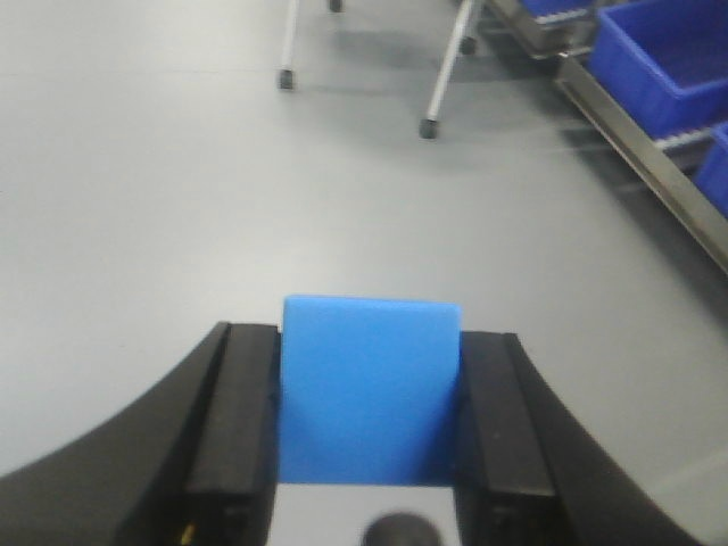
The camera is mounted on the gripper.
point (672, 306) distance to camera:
1.58 m
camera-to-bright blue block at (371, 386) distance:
0.10 m
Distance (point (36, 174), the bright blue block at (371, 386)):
1.54 m
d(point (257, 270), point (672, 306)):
1.16 m
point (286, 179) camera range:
1.43 m
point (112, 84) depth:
1.70 m
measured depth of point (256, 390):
0.09 m
